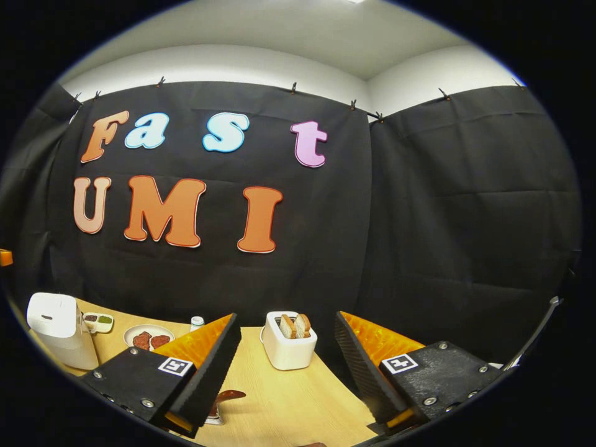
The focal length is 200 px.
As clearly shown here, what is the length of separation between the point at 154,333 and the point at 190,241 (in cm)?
44.6

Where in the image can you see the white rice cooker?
(55, 329)

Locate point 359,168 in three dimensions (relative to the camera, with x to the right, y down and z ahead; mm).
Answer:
(300, -303, 906)

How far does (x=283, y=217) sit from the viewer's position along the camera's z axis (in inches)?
31.16

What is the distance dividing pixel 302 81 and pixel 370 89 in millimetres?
567

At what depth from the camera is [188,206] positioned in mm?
672

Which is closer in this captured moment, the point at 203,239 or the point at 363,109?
the point at 203,239

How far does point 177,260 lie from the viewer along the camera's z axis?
2.188 ft

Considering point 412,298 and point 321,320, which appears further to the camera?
point 321,320

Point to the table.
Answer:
[284,403]

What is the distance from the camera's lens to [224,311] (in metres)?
0.727

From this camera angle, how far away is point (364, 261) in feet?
2.971

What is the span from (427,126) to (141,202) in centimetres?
130.0

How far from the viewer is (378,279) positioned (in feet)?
2.673

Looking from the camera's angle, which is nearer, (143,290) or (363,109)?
(143,290)

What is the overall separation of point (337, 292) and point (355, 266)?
16.3cm

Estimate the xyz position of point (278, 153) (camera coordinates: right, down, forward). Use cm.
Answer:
(-7.8, -33.2, 77.8)

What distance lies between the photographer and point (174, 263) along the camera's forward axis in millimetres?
663

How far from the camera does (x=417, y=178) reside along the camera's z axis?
28.81 inches
